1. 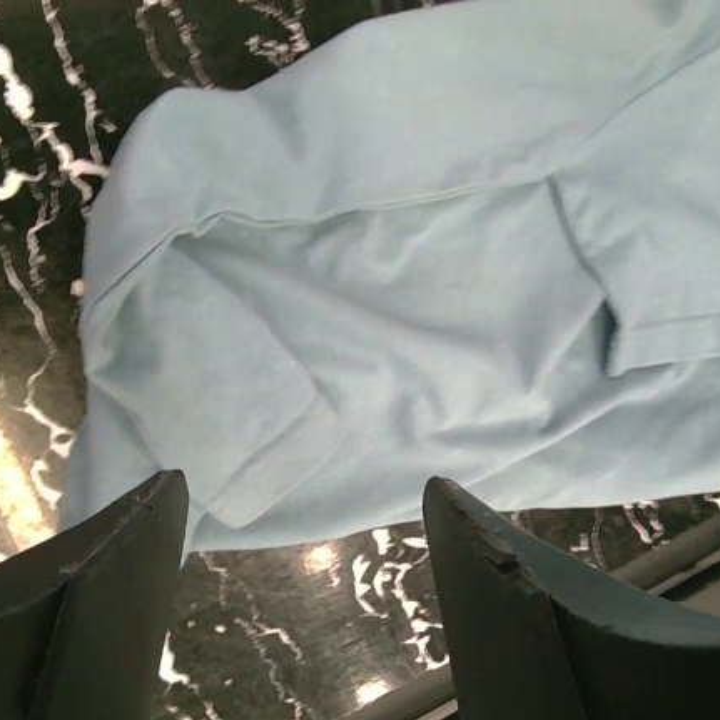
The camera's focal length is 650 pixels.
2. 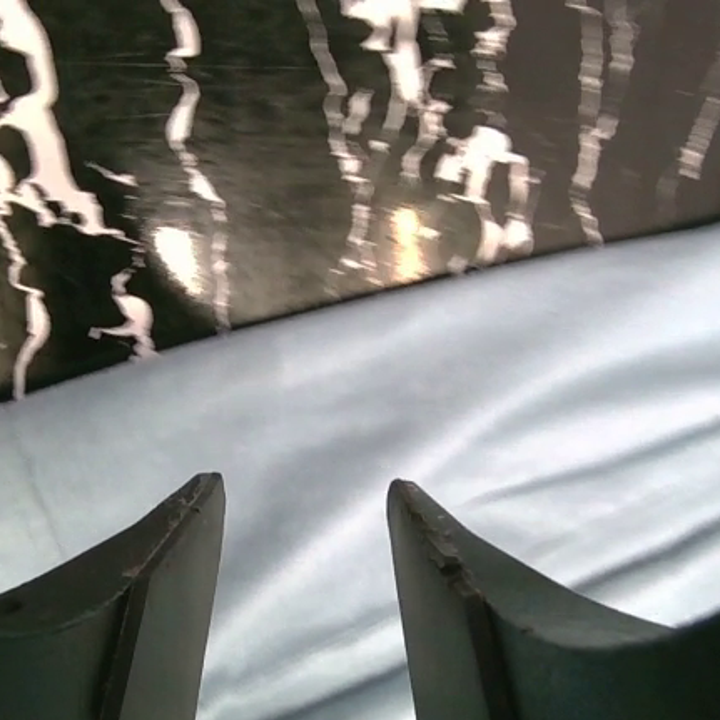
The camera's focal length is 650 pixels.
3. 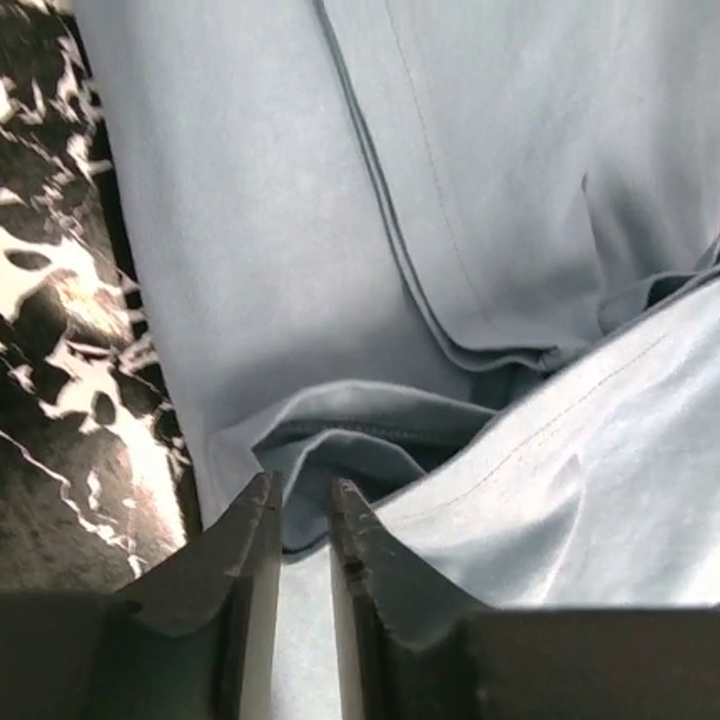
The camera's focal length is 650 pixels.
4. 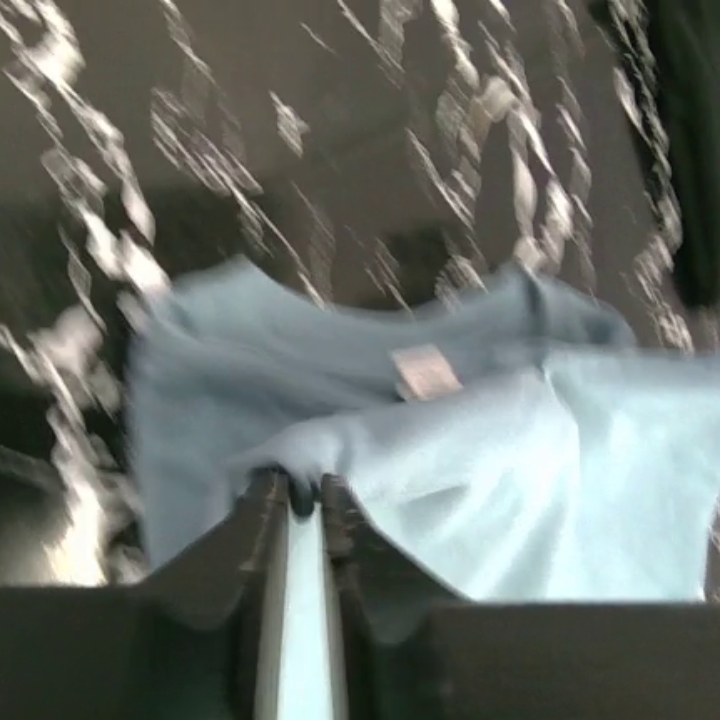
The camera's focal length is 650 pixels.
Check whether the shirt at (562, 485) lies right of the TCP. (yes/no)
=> yes
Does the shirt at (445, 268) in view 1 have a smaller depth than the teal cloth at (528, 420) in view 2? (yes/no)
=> no
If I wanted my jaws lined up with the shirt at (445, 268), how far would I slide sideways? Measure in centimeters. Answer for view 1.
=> right 6.5cm
